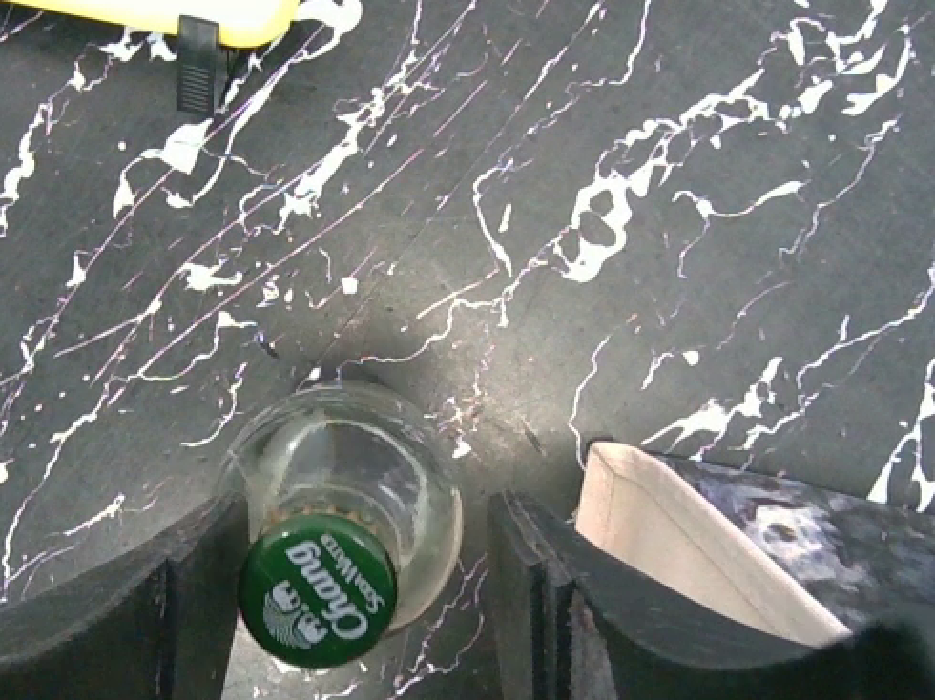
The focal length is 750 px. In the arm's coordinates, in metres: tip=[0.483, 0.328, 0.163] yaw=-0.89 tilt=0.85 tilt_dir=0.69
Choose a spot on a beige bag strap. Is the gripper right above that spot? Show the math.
Beige bag strap: at (676, 546)
Where the gripper would land: (368, 503)
Gap right in the picture ≈ 0.094 m
Gap up in the picture ≈ -0.026 m
Picture right, in the arm's axes = (cos(yaw), sin(yaw)) = (cos(-0.89), sin(-0.89)) = (0.629, -0.777)
Picture up, in the arm's axes = (-sin(yaw), cos(yaw)) = (0.777, 0.629)
Move = gap right × picture right + gap up × picture up = 0.094 × (0.629, -0.777) + (-0.026) × (0.777, 0.629) = (0.039, -0.089) m
Target = tip + move = (0.483, 0.328) + (0.039, -0.089) = (0.522, 0.239) m
Length of the move = √(0.039² + (-0.089)²) = 0.097 m
Lined up (within 0.02 m)? 0.097 ≥ 0.02, so no
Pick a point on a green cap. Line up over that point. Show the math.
Green cap: at (317, 597)
Where the gripper would land: (368, 503)
Gap right in the picture ≈ -0.007 m
Gap up in the picture ≈ -0.012 m
Picture right, in the arm's axes = (cos(yaw), sin(yaw)) = (cos(-0.89), sin(-0.89)) = (0.629, -0.777)
Picture up, in the arm's axes = (-sin(yaw), cos(yaw)) = (0.777, 0.629)
Move = gap right × picture right + gap up × picture up = -0.007 × (0.629, -0.777) + (-0.012) × (0.777, 0.629) = (-0.014, -0.002) m
Target = tip + move = (0.483, 0.328) + (-0.014, -0.002) = (0.469, 0.326) m
Length of the move = √((-0.014)² + (-0.002)²) = 0.014 m
Lined up already (within 0.02 m)? 0.014 < 0.02, so yes
